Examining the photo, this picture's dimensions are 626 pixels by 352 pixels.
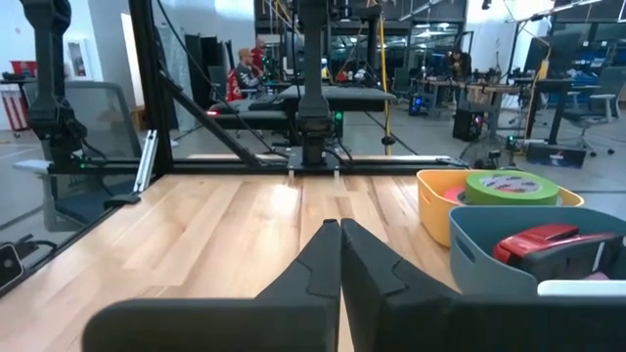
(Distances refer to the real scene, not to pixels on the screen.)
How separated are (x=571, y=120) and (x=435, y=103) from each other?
6.995 ft

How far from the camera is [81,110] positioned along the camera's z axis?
1687 millimetres

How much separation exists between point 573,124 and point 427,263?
5535 mm

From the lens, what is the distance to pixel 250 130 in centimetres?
127.5

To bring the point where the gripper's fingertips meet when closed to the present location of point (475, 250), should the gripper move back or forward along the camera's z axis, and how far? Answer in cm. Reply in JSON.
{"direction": "forward", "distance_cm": 20.8}

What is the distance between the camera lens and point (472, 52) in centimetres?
518.6

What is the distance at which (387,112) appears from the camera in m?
1.284

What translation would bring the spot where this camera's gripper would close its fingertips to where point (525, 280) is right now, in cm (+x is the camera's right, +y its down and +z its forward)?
(17.6, 7.0, 16.3)

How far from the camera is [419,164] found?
31.86 inches

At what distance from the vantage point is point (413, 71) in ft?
18.072

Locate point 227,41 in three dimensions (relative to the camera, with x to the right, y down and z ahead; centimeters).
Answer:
(-135.9, -224.3, 518.2)

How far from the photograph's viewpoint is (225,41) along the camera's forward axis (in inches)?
205.30

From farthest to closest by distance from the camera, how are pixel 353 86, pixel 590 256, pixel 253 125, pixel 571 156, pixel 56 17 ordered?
pixel 571 156 → pixel 353 86 → pixel 253 125 → pixel 56 17 → pixel 590 256

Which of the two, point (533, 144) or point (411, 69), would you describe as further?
point (411, 69)

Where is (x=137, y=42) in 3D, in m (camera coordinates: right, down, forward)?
(-0.365, -0.287, 0.664)

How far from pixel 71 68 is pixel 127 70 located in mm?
736

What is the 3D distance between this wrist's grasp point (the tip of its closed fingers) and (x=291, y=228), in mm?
412

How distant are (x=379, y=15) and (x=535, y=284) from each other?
4.850ft

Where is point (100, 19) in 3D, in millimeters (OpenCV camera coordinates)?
(-3013, -2287, 4507)

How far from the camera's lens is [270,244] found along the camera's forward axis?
466 millimetres

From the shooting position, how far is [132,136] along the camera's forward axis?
6.388 ft

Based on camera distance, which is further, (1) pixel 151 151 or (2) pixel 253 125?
(2) pixel 253 125

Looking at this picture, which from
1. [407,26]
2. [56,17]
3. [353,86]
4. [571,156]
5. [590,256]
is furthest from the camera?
[407,26]

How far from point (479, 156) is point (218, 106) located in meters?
2.252

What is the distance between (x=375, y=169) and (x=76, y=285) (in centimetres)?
60.8

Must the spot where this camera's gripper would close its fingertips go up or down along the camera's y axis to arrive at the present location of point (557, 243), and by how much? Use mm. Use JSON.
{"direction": "down", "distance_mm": 48}

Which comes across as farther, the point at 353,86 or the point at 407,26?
the point at 407,26
